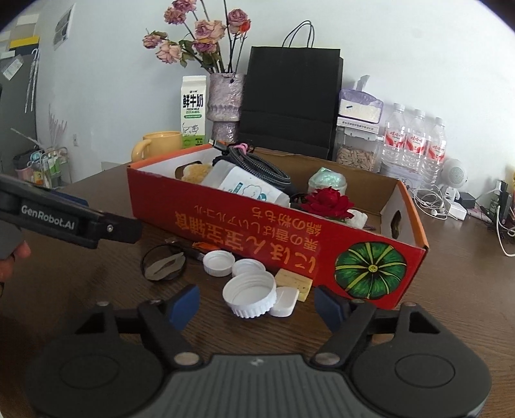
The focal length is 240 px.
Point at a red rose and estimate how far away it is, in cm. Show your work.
Position in the image: (326, 202)
Endpoints: (306, 196), (350, 208)
Size in pixels = sqrt((350 - 306)**2 + (208 - 196)**2) = 46 px
Real size ~ 5.3 cm
Depth = focal length * real size / size in pixels = 240 * 5.3 / 46 = 27.7 cm
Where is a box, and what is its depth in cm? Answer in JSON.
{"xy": [358, 263], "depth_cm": 17.9}
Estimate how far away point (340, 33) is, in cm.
48.0
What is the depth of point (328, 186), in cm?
33.5
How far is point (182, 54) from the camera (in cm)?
52.8
